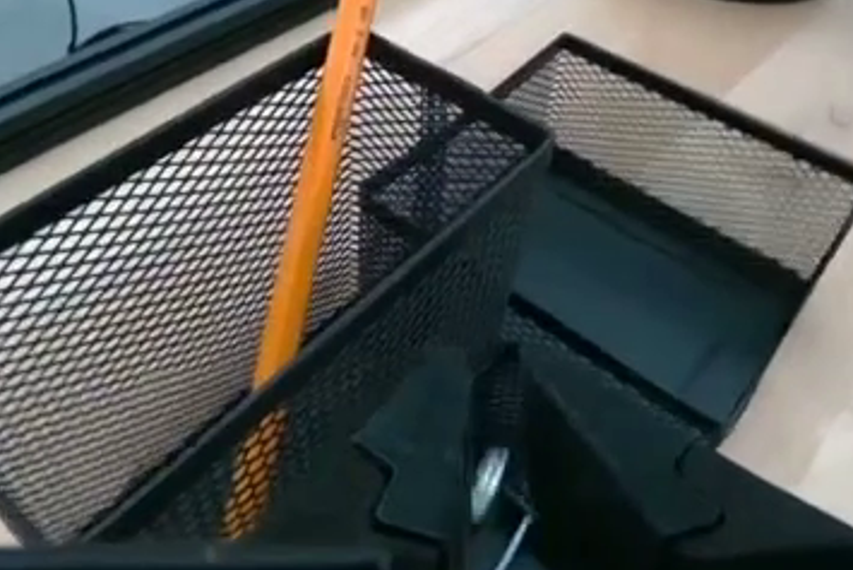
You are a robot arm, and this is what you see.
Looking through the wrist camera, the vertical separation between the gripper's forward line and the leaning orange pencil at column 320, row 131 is 2.1 centimeters up.
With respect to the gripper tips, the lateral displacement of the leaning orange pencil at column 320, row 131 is 2.9 centimeters to the left.
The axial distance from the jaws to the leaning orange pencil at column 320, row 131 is 5.8 centimeters.
